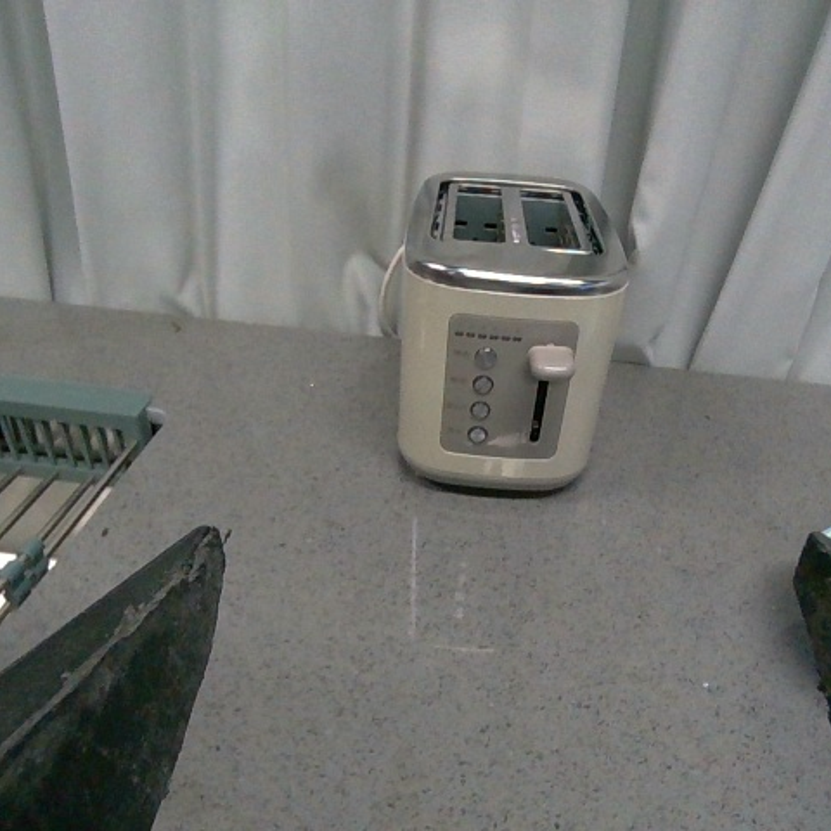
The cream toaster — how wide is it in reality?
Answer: 5.6 inches
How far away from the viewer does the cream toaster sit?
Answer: 17.5 inches
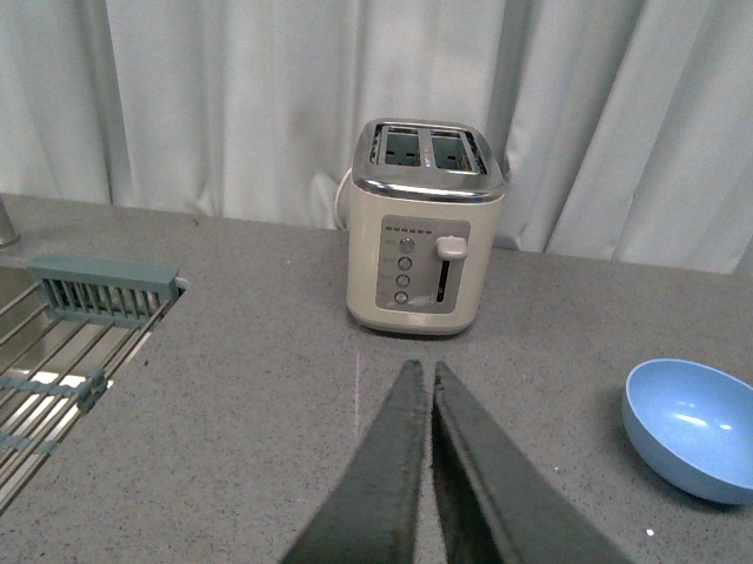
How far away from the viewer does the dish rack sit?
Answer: 24.8 inches
